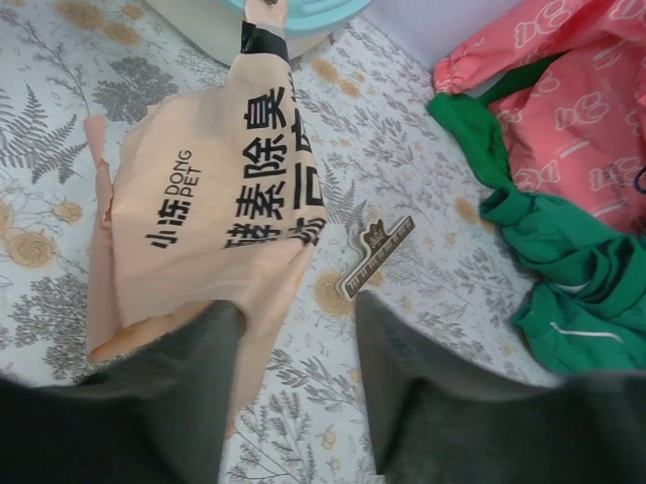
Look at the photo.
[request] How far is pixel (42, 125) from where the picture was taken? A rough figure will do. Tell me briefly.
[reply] About 34 centimetres.
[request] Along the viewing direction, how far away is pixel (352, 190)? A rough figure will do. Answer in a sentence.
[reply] The depth is 50 centimetres.
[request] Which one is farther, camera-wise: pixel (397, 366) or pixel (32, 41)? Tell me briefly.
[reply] Pixel (32, 41), by depth.
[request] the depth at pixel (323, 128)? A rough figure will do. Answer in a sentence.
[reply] That's 52 centimetres.
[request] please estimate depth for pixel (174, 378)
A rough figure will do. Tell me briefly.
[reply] About 7 centimetres from the camera.
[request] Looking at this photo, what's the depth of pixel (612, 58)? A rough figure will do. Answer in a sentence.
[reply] That's 58 centimetres.
